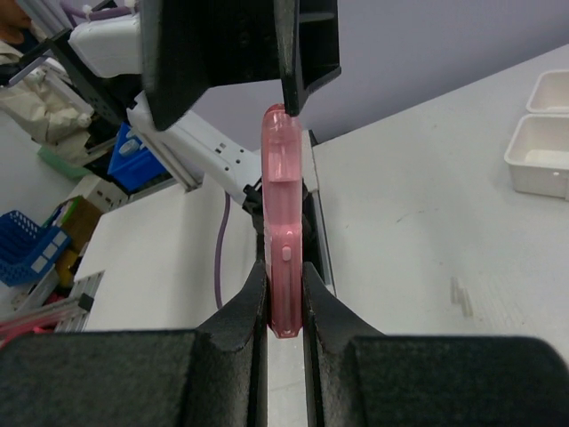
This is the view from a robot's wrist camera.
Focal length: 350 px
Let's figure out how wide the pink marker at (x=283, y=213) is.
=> Around 1.2 centimetres, I'd say.
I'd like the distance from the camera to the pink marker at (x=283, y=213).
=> Estimated at 11.1 centimetres.
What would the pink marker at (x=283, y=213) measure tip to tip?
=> I'd put the pink marker at (x=283, y=213) at 7.8 centimetres.
